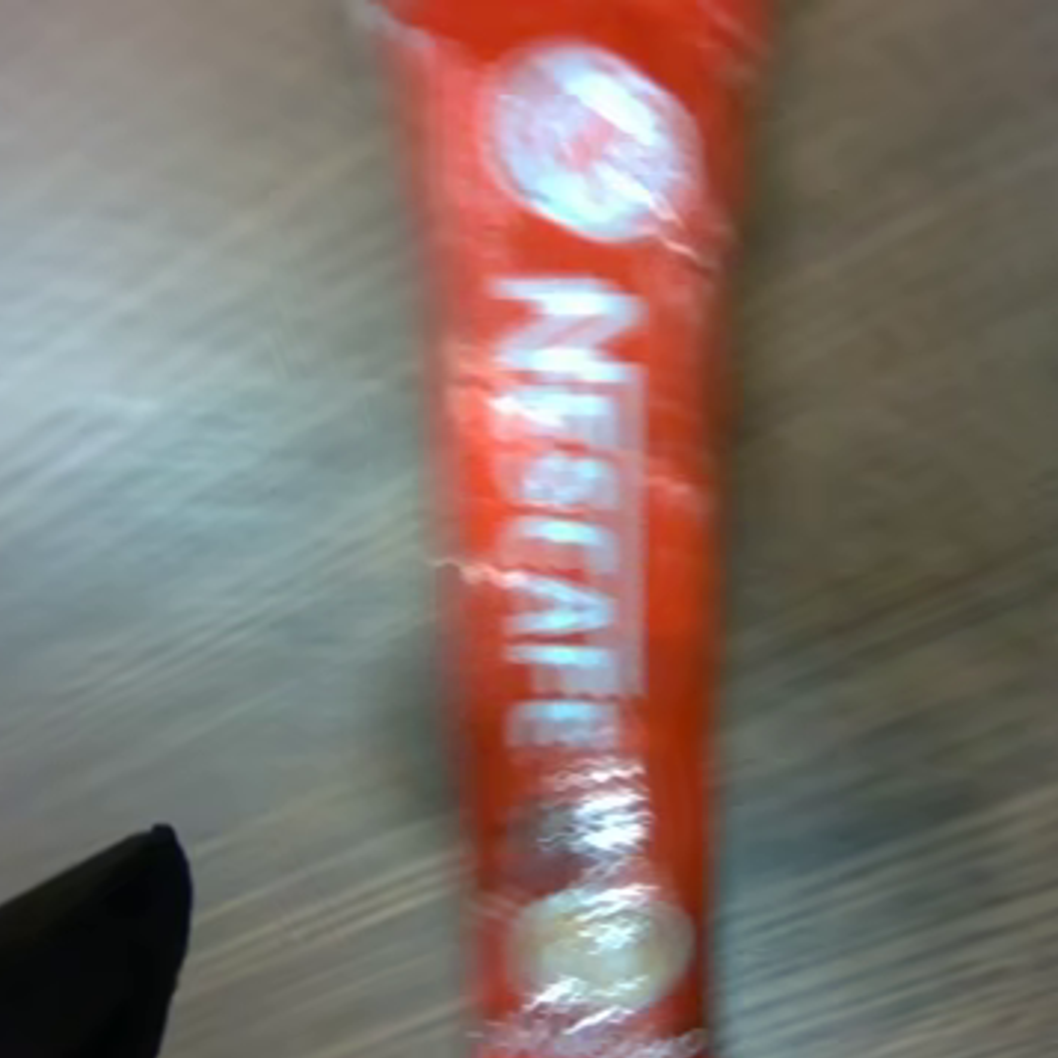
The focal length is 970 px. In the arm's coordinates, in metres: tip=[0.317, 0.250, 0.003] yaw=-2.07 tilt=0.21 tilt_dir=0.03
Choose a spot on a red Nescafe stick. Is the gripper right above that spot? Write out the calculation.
Red Nescafe stick: at (573, 93)
Where the gripper would land: (655, 797)
Error right in the picture ≈ -0.009 m
Error up in the picture ≈ 0.075 m
Picture right, in the arm's axes = (cos(yaw), sin(yaw)) = (cos(-2.07), sin(-2.07)) = (-0.479, -0.878)
Picture up, in the arm's axes = (-sin(yaw), cos(yaw)) = (0.878, -0.479)
Move = error right × picture right + error up × picture up = -0.009 × (-0.479, -0.878) + 0.075 × (0.878, -0.479) = (0.070, -0.028) m
Goal = tip + move = (0.317, 0.250) + (0.070, -0.028) = (0.387, 0.222) m
Length of the move = √(0.070² + (-0.028)²) = 0.075 m
Lined up (within 0.02 m)? 0.075 ≥ 0.02, so no
